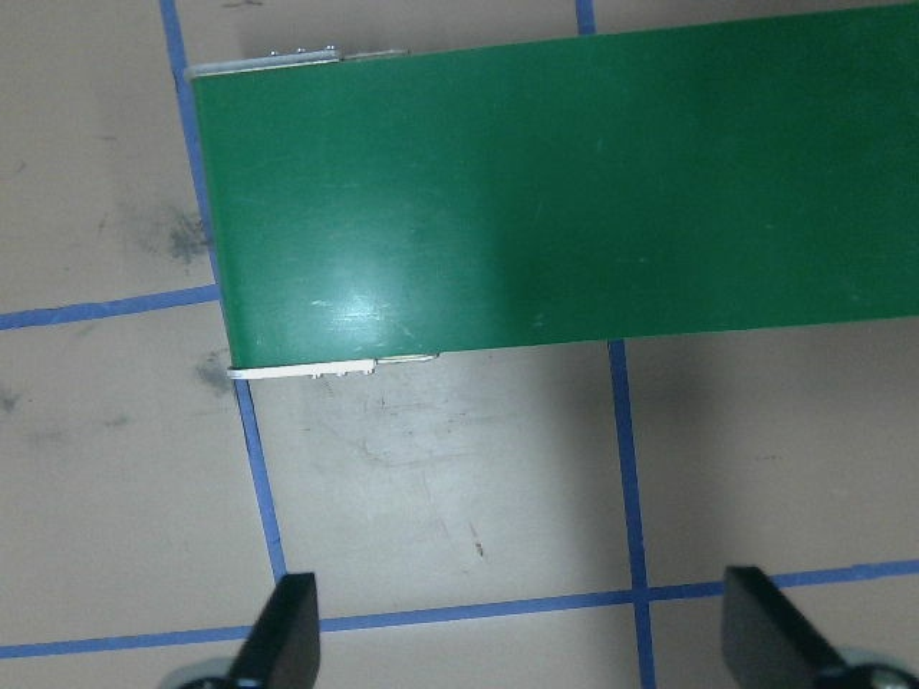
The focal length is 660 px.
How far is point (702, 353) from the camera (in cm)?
41.6
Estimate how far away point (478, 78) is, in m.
0.33
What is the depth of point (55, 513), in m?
0.46
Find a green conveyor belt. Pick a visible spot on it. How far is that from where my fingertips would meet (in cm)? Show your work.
Where the fingertips would meet: at (514, 585), depth ≈ 16.0 cm
Green conveyor belt: at (575, 187), depth ≈ 33.7 cm
Ahead = object depth - fingertip depth = 33.7 - 16.0 = 17.7 cm
Right of the fingertips ≈ 4.4 cm
Down from the fingertips ≈ -13.8 cm
Total distance = sqrt(ahead^2 + right^2 + down^2) = sqrt(17.7^2 + 4.4^2 + (-13.8)^2) = 22.9 cm
